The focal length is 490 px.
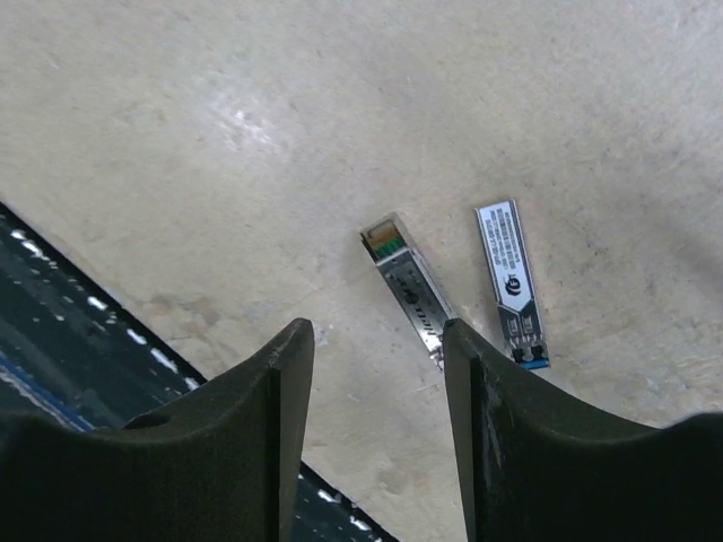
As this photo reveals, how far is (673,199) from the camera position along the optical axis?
14.3 cm

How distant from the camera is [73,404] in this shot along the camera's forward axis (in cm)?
22.3

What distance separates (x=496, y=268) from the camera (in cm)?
15.5

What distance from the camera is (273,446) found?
0.094 metres

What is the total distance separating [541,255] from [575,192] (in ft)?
0.074

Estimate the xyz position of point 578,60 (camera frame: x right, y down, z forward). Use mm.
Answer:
(61, -60, 136)

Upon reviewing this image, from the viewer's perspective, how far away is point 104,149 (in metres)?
0.180

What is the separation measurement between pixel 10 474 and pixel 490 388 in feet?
0.260

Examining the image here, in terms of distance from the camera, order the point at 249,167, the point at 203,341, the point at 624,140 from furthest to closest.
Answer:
the point at 203,341
the point at 249,167
the point at 624,140

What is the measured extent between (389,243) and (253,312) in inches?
2.46

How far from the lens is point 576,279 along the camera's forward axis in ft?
0.519

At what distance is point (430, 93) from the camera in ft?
0.485

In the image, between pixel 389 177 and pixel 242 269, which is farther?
pixel 242 269

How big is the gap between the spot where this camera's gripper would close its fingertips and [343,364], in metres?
0.045

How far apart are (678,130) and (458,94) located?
6.4cm

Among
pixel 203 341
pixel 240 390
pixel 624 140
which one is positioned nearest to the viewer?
pixel 240 390

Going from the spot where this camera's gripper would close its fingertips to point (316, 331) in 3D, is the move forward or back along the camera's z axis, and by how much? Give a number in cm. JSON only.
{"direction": "forward", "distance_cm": 4.0}

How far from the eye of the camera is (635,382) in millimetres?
166

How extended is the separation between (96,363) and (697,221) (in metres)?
0.233

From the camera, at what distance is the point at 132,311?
0.204 metres

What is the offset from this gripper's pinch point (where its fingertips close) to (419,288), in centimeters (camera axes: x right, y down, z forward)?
(1.5, -2.2, 1.7)

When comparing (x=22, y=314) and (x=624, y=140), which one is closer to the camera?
(x=624, y=140)

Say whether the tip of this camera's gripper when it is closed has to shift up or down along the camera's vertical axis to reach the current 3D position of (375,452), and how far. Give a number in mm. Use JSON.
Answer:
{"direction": "down", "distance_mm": 47}

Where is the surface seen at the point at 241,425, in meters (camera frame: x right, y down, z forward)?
(-0.019, 0.024, 0.078)

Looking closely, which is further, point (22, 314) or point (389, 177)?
point (22, 314)

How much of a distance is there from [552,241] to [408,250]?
4.7cm

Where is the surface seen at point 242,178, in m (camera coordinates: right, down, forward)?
(-0.041, -0.032, 0.172)
